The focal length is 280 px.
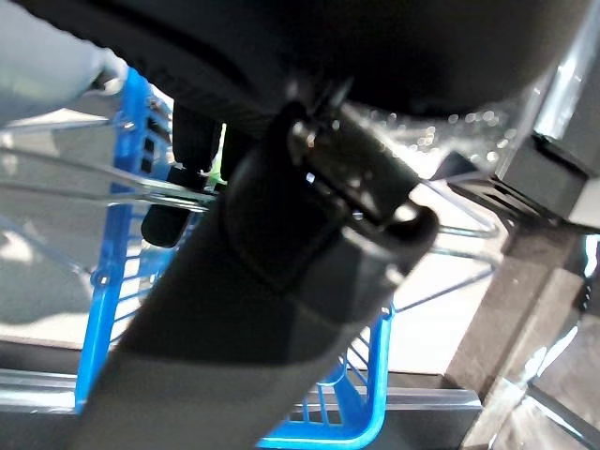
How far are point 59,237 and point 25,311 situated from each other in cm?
15.7

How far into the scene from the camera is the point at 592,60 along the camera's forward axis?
54.8 cm

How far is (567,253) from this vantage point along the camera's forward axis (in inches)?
29.51

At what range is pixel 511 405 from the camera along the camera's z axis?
0.863 metres

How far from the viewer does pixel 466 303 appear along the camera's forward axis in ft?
2.946

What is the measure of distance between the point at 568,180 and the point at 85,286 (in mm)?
1082

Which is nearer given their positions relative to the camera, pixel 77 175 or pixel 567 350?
pixel 77 175

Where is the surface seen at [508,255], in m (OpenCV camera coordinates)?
(0.646, 0.063, 0.882)

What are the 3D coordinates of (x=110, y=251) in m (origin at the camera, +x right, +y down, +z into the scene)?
(-0.151, 0.013, 0.217)

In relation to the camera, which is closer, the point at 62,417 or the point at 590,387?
the point at 62,417

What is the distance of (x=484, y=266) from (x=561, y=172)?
338 millimetres

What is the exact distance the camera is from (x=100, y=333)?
22.6 centimetres

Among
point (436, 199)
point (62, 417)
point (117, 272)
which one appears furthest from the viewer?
point (436, 199)

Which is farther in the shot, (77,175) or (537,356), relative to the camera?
(537,356)

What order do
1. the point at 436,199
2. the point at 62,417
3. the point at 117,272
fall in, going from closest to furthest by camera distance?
1. the point at 117,272
2. the point at 62,417
3. the point at 436,199

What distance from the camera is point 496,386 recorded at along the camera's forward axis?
0.810m

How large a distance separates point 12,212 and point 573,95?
42.10 inches

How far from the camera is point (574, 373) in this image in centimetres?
79.0

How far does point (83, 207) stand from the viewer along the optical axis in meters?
0.494

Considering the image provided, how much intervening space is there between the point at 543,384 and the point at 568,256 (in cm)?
40.3

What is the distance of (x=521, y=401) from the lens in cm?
87.2

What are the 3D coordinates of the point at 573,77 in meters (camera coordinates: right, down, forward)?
(0.539, -0.316, 0.546)

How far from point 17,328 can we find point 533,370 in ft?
4.296
